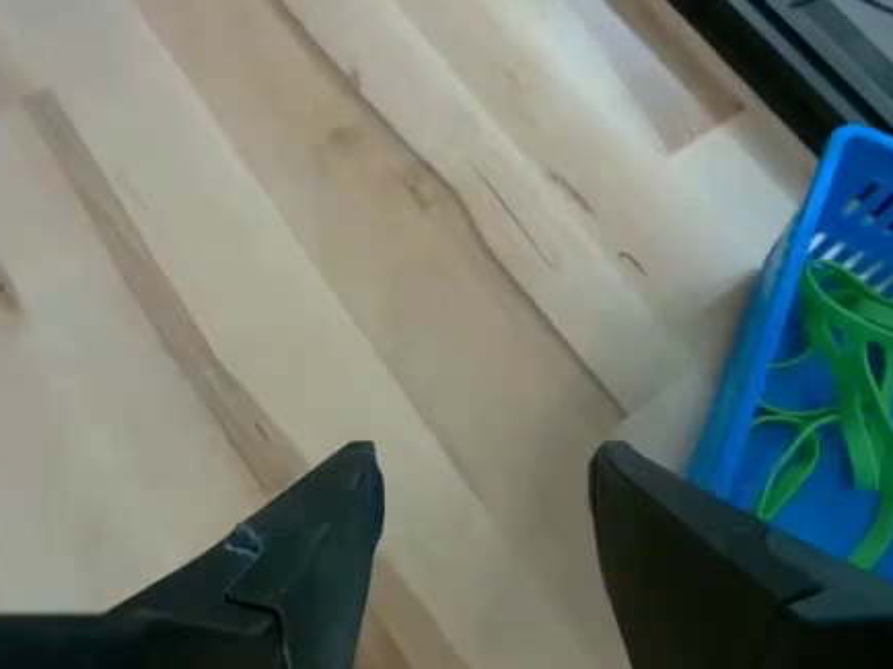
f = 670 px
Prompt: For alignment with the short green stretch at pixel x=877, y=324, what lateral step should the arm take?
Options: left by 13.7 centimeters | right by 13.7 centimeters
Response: right by 13.7 centimeters

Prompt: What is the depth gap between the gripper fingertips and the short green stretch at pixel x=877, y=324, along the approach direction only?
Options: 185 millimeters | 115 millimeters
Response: 115 millimeters

